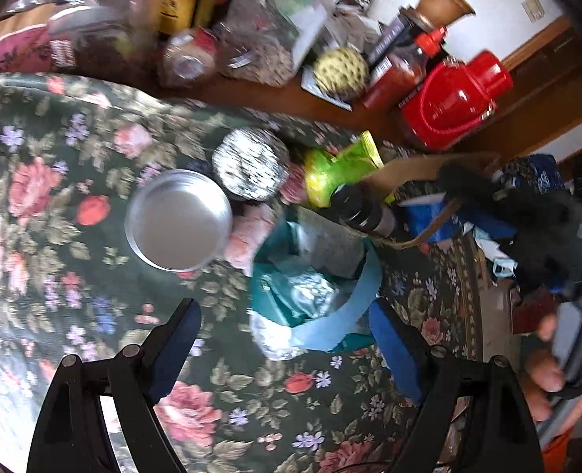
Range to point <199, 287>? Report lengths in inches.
6.1 inches

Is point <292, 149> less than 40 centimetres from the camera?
yep

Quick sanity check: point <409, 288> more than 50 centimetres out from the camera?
nope

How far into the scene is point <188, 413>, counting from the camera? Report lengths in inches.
4.9 inches

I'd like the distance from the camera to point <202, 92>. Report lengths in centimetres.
19.6 centimetres

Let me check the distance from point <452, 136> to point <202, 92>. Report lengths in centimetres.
30.9 centimetres

